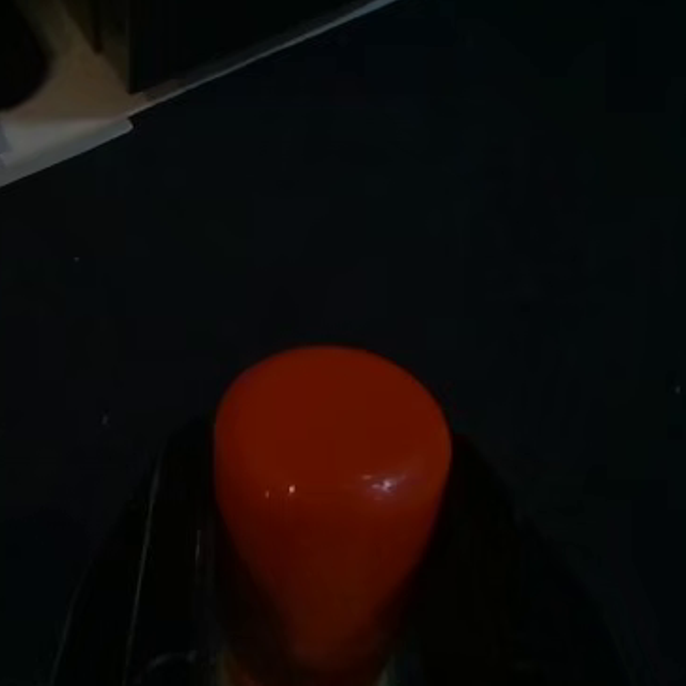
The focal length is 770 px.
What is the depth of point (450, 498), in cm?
7.7
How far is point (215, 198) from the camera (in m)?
0.632
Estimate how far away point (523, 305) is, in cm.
63.8
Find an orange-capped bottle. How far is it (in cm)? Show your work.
Pixel: (331, 440)
Endpoints: (222, 543), (427, 543)
Size in pixels = 427 - 222 = 205 px
Physical size ~ 2.0 cm
Distance from the camera = focal length * physical size / size in pixels = 770 * 2.0 / 205 = 7.5 cm
